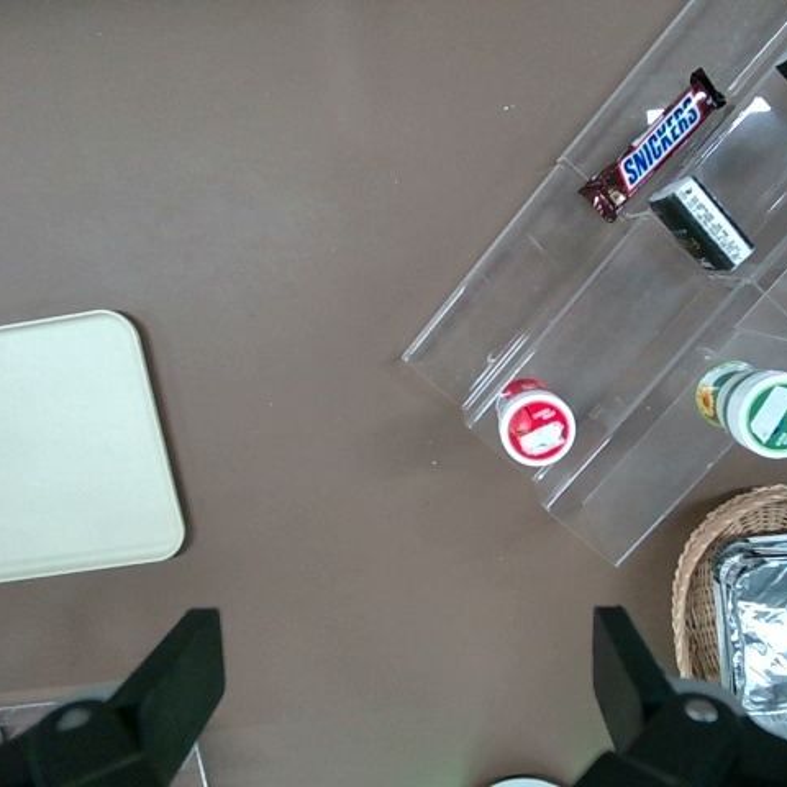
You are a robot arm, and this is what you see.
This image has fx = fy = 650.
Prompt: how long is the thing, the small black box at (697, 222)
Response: 0.072m

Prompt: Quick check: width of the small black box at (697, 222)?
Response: 0.038m

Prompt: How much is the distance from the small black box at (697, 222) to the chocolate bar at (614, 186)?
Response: 0.090m

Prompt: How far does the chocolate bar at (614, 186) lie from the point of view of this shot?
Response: 0.493m

